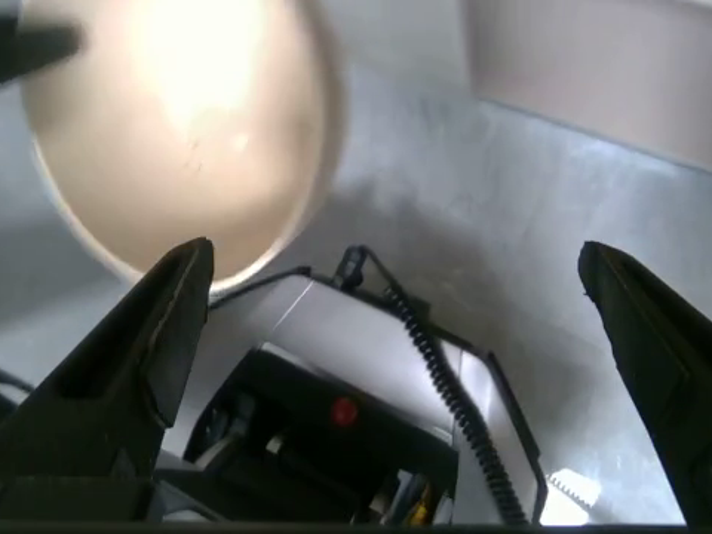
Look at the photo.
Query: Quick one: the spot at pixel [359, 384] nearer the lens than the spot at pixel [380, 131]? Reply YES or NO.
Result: YES
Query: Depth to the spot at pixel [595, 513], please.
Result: About 66.8 cm
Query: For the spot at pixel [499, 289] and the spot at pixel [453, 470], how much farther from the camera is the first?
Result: About 20.8 cm
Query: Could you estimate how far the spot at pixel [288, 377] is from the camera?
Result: About 55.3 cm
